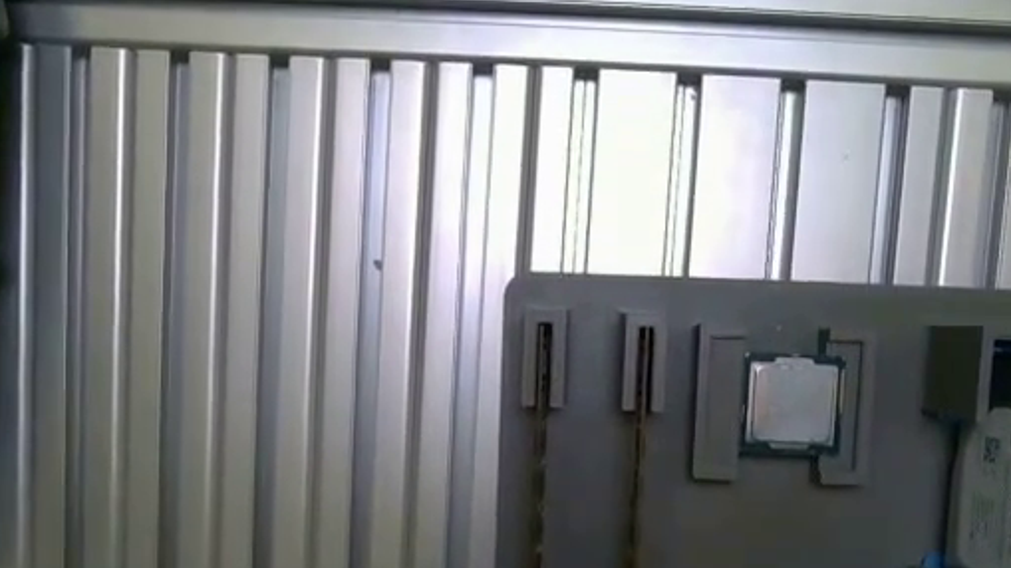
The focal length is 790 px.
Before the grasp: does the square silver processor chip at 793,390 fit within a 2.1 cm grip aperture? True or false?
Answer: false
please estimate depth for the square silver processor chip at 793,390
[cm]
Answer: 28.3 cm
